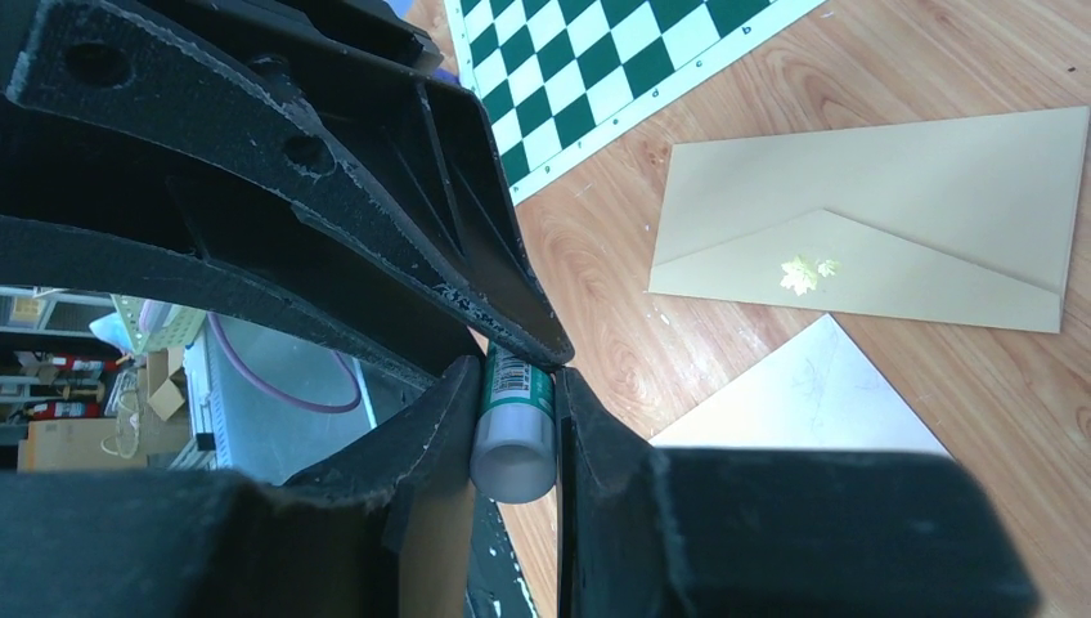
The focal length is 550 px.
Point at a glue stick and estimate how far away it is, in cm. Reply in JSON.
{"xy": [512, 460], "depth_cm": 11.9}
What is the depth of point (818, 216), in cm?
33.3
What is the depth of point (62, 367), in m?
3.673
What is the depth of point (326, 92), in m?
0.119
